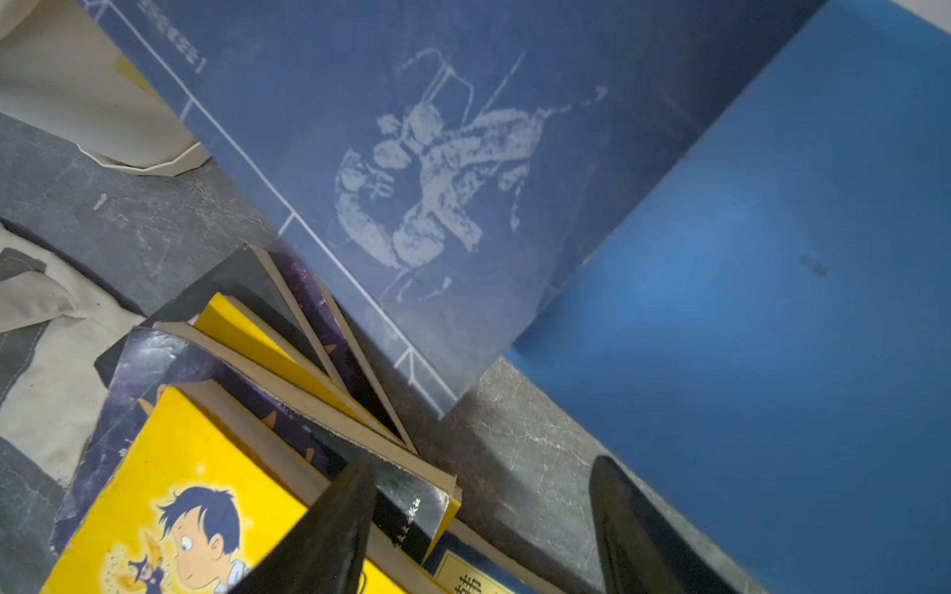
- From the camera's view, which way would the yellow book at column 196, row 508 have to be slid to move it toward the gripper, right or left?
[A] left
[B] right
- B
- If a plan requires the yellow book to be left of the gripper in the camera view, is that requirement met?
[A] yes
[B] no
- A
